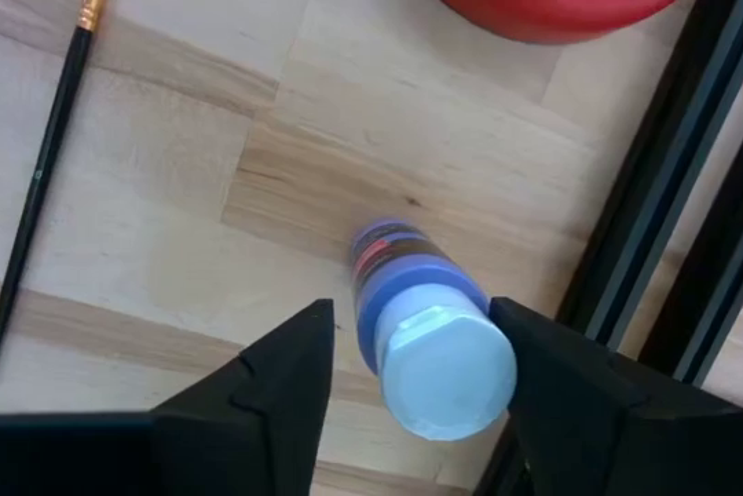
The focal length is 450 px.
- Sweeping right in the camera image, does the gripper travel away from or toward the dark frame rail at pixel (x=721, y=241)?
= toward
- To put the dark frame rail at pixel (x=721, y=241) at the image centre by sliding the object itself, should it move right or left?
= left
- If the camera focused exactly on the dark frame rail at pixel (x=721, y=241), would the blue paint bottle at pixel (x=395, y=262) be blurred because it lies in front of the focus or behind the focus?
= in front of the focus
